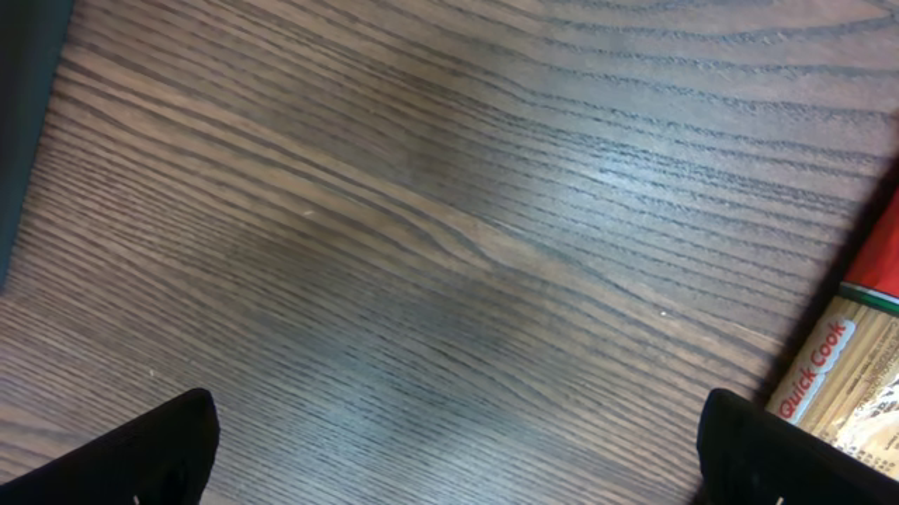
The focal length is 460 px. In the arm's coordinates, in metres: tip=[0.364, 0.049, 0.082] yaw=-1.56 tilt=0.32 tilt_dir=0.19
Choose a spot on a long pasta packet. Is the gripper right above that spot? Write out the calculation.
Long pasta packet: at (843, 379)
Going straight down, the gripper lands at: (463, 307)
Offset right in the picture ≈ 0.131 m
Offset up in the picture ≈ -0.015 m
Picture right, in the arm's axes = (cos(yaw), sin(yaw)) = (cos(-1.56), sin(-1.56)) = (0.011, -1.000)
Picture up, in the arm's axes = (-sin(yaw), cos(yaw)) = (1.000, 0.011)
Move = offset right × picture right + offset up × picture up = 0.131 × (0.011, -1.000) + (-0.015) × (1.000, 0.011) = (-0.014, -0.131) m
New position = tip + move = (0.364, 0.049) + (-0.014, -0.131) = (0.350, -0.082) m
Length of the move = √((-0.014)² + (-0.131)²) = 0.132 m
Lined up (within 0.02 m)? 0.132 ≥ 0.02, so no
